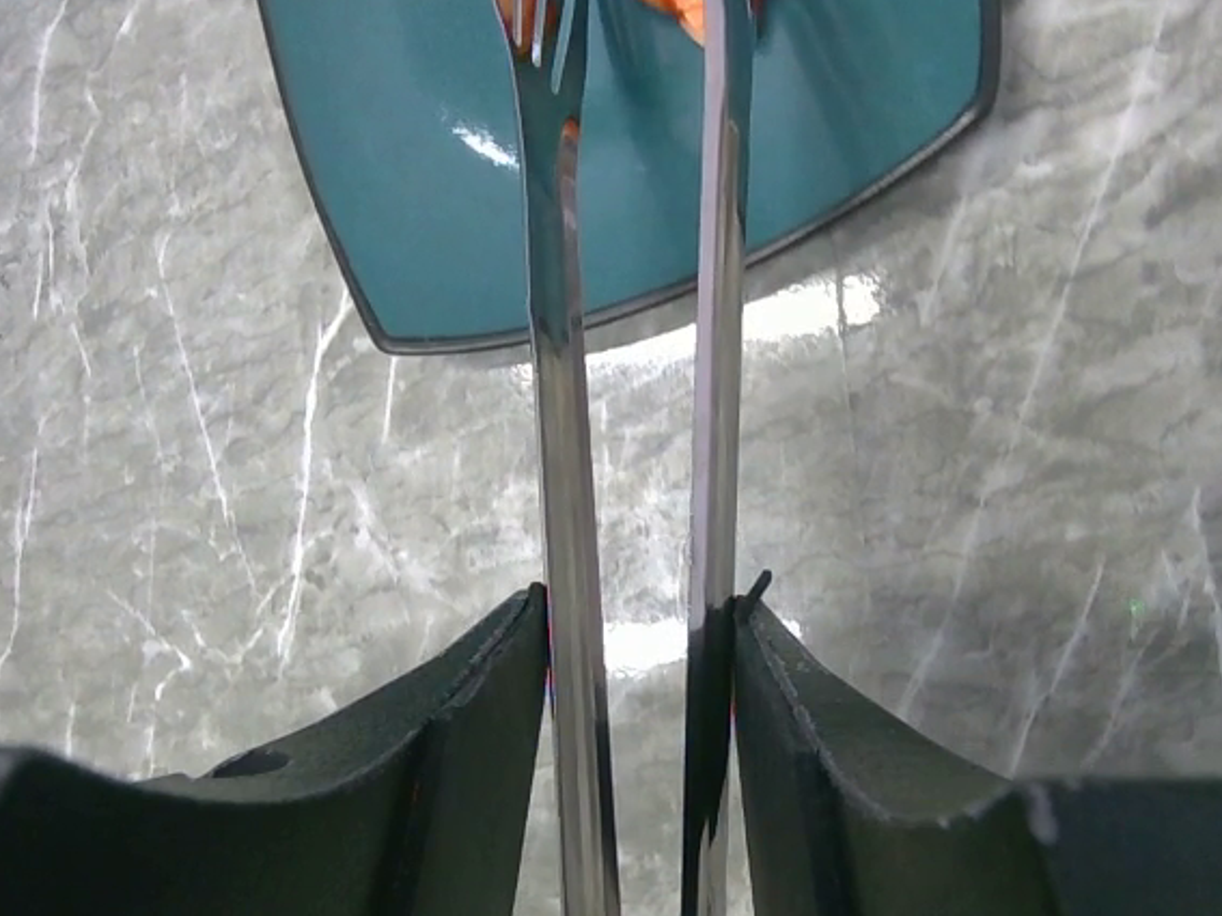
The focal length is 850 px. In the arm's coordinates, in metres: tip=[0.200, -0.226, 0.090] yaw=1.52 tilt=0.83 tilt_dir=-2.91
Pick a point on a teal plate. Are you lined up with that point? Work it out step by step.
Teal plate: pixel (871, 76)
Going straight down, the gripper lands at: (741, 552)
Offset right in the picture ~ 0.031 m
Offset up in the picture ~ 0.111 m
Picture right, in the arm's axes = (cos(yaw), sin(yaw)) = (cos(1.52), sin(1.52)) = (0.051, 0.999)
Picture up, in the arm's axes = (-sin(yaw), cos(yaw)) = (-0.999, 0.051)
Move = offset right * picture right + offset up * picture up = 0.031 * (0.051, 0.999) + 0.111 * (-0.999, 0.051) = (-0.109, 0.037) m
New position = tip + move = (0.200, -0.226) + (-0.109, 0.037) = (0.091, -0.189) m
Distance to move = sqrt((-0.109)**2 + 0.037**2) = 0.115 m
Lined up (within 0.02 m)? 0.115 >= 0.02, so no
